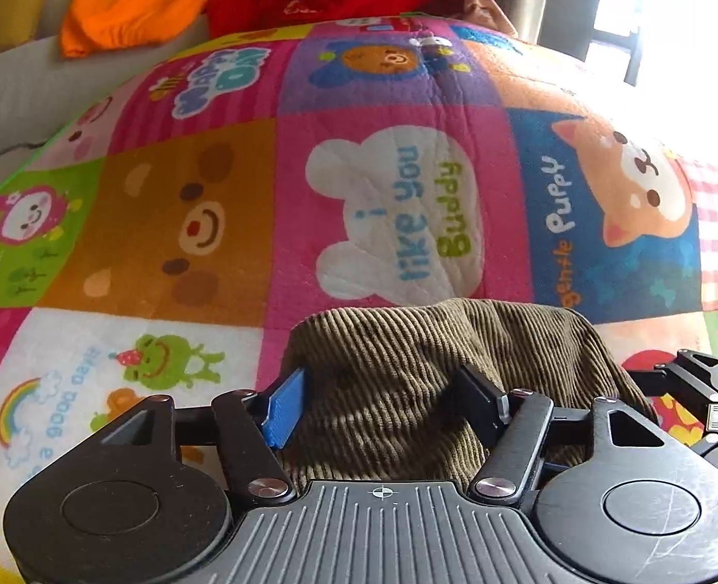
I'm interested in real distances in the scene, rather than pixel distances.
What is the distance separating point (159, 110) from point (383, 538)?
1.443 feet

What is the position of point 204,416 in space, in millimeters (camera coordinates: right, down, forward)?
(-41, 33, 93)

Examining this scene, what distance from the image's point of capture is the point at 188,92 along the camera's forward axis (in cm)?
35.3

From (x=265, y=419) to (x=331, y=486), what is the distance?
4.1cm

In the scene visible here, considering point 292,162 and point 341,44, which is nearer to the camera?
point 292,162

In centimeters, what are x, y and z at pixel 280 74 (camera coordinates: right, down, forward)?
(-8.3, -22.1, 34.4)

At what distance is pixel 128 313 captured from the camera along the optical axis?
9.84 inches

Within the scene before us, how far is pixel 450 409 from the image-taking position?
5.38 inches

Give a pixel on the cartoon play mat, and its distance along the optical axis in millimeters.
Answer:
(215, 220), 305 millimeters

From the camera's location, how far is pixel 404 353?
0.14 meters

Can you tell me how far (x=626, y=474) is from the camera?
0.190ft

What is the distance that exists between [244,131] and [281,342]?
7.91 inches

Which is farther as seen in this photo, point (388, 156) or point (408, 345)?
point (388, 156)

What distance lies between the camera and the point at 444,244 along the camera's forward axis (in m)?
0.28

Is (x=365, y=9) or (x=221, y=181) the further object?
(x=365, y=9)

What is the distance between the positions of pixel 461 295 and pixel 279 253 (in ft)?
0.46

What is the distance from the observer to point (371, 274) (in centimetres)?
28.3

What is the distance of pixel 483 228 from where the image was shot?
0.927ft
